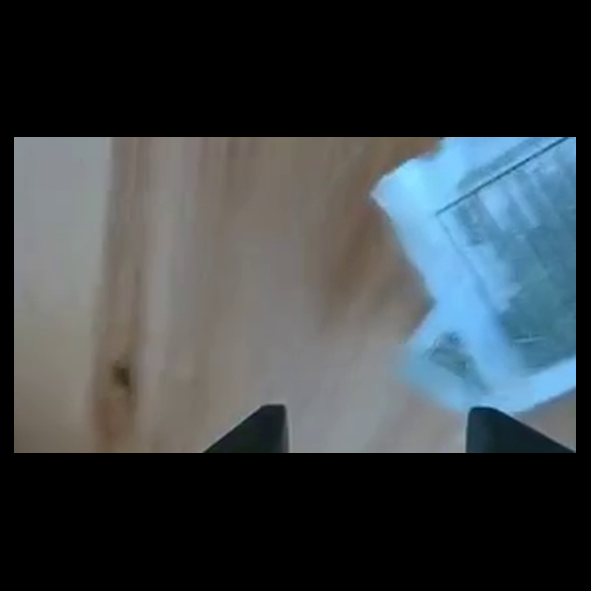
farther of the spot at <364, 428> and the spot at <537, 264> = the spot at <364, 428>
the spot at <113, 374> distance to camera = 5.3 inches
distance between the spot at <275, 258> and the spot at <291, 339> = 0.6 inches
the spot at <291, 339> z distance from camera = 4.8 inches
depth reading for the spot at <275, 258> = 4.6 inches
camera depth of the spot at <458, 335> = 4.5 inches
